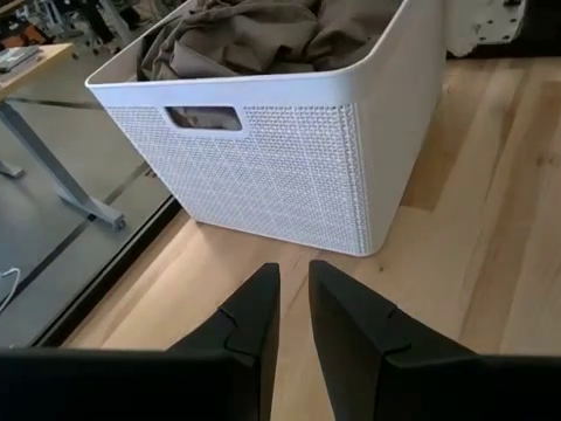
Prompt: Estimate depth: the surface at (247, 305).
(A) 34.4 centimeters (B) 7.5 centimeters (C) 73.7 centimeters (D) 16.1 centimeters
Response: B

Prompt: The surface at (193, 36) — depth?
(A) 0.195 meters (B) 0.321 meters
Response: B

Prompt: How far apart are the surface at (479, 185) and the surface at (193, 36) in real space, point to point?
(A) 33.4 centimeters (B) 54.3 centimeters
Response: A

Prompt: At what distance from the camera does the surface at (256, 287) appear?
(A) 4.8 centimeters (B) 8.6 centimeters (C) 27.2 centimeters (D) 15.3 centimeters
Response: B

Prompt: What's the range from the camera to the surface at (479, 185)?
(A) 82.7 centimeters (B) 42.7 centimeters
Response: B

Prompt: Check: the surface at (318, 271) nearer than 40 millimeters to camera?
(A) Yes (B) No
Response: B

